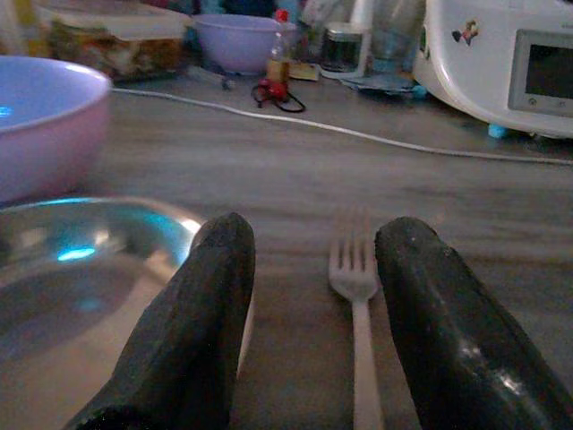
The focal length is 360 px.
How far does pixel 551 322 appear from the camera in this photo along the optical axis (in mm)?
164

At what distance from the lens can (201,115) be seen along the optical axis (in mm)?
356

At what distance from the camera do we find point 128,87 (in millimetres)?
412

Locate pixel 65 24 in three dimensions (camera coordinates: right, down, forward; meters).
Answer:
(-0.216, -0.183, 0.352)

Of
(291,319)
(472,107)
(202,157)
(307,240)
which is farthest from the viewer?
(472,107)

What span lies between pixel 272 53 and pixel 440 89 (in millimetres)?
216

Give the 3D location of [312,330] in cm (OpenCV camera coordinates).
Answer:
(1.0, 4.7, 14.4)

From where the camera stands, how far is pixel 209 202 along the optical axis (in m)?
0.221

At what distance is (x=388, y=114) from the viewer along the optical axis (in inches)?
15.70

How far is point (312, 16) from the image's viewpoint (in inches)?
21.76

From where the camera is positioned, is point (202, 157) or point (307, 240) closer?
point (307, 240)

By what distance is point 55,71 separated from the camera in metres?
0.231

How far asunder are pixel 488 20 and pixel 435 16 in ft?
0.165

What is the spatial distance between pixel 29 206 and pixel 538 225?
0.946 ft

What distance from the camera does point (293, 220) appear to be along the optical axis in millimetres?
208

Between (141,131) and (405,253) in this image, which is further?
(141,131)

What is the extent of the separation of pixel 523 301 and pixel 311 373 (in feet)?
0.384

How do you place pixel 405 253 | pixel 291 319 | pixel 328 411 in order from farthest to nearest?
pixel 291 319 > pixel 328 411 > pixel 405 253

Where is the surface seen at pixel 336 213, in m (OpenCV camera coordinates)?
(0.030, 0.001, 0.220)

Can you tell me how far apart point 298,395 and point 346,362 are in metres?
0.022

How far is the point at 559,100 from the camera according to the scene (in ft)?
1.110

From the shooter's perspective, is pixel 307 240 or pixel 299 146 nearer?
pixel 307 240
